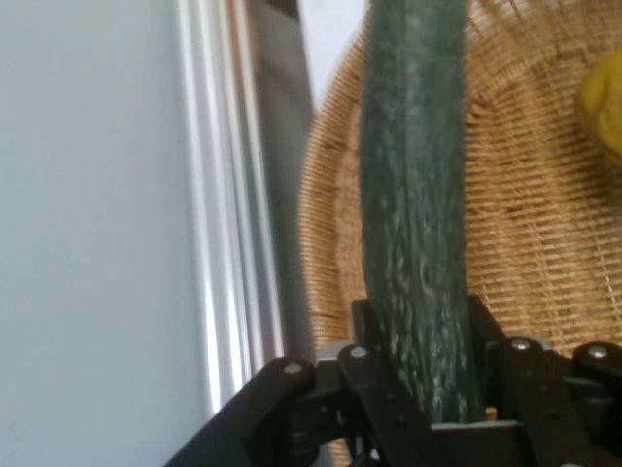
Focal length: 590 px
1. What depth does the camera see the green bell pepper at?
I can't tell, because I don't see any green bell pepper.
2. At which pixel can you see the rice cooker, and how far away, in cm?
This image doesn't seem to have a rice cooker in it.
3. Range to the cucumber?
15.2 centimeters.
